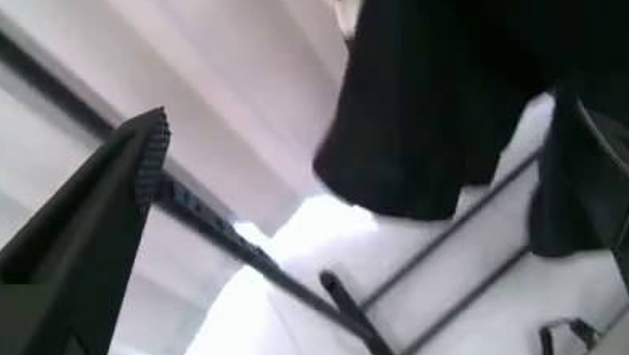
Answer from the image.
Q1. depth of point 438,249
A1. I'd estimate 119.6 centimeters.

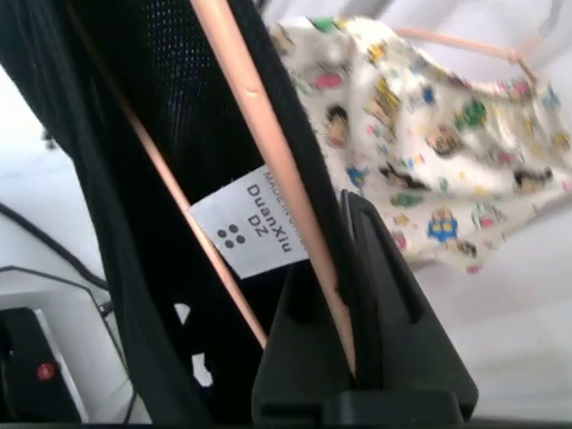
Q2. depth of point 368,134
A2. I'd estimate 41.3 centimeters.

